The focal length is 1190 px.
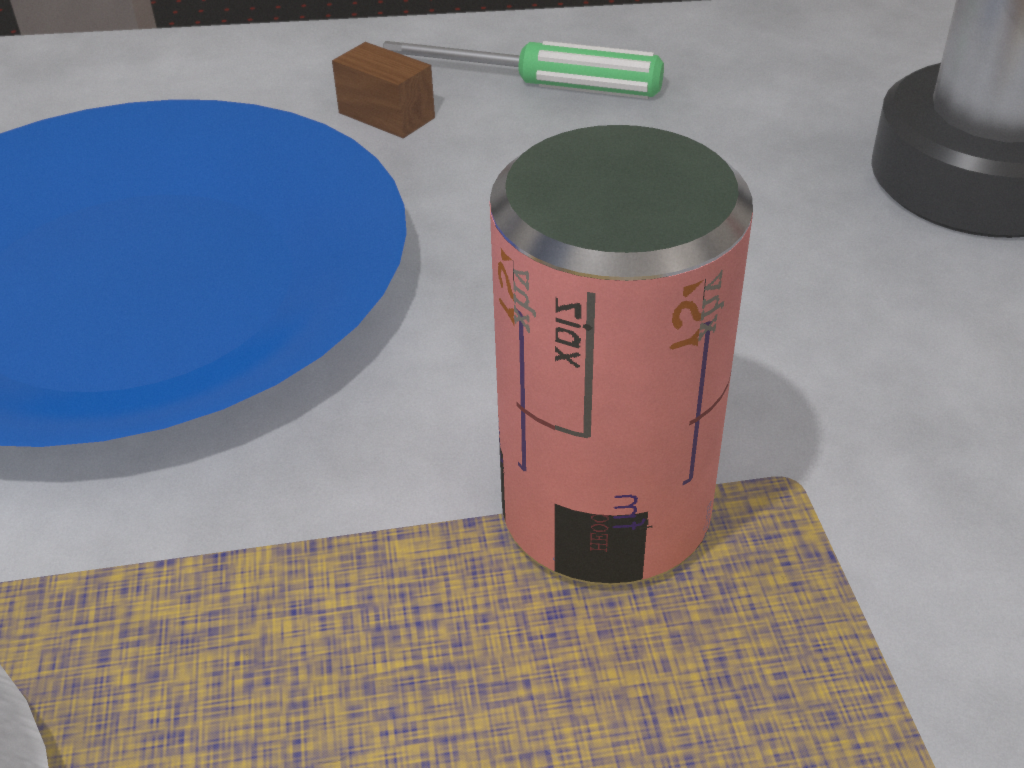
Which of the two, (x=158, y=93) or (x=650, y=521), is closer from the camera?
(x=650, y=521)

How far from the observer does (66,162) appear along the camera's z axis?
0.518 meters

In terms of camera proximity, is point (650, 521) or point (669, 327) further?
point (650, 521)

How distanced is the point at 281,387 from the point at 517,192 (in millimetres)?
164

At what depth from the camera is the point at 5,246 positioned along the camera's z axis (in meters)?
0.489

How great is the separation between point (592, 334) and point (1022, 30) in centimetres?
26.0

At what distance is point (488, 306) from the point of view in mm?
460

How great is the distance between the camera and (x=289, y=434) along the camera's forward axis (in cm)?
41.0

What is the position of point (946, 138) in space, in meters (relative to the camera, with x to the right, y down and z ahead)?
(0.174, -0.098, 0.477)

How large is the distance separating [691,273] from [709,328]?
0.072 feet

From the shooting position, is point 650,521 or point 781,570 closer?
point 650,521

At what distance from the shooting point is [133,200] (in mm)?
513

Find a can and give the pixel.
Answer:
(614, 345)

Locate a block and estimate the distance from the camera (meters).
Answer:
(384, 89), 0.542 meters

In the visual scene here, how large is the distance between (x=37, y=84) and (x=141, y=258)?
0.179 meters

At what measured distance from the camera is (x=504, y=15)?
25.46 inches

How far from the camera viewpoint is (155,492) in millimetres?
391

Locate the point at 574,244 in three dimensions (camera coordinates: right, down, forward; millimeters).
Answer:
(15, -33, 279)

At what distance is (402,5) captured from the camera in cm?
266.0
